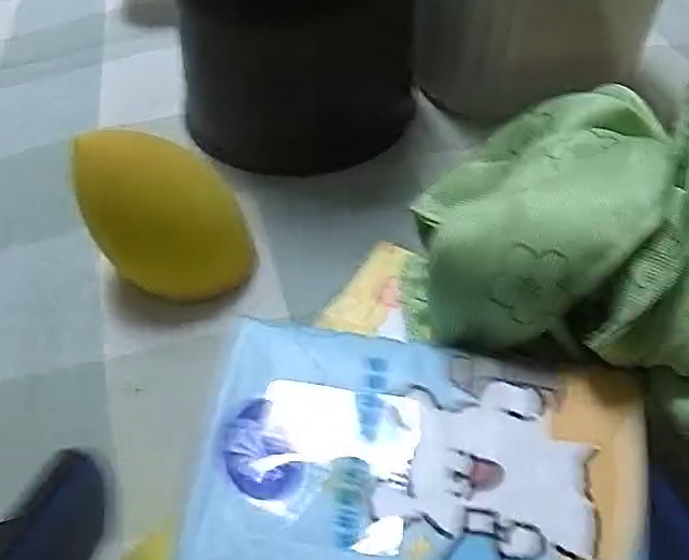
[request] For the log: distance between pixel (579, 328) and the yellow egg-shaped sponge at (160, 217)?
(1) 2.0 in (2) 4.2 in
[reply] 2
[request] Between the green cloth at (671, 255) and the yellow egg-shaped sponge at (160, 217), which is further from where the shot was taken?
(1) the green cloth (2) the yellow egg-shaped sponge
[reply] 2
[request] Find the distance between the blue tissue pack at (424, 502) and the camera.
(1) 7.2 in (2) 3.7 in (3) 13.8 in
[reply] 2
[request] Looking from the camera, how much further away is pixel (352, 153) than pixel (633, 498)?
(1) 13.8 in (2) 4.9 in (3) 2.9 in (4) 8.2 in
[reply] 2
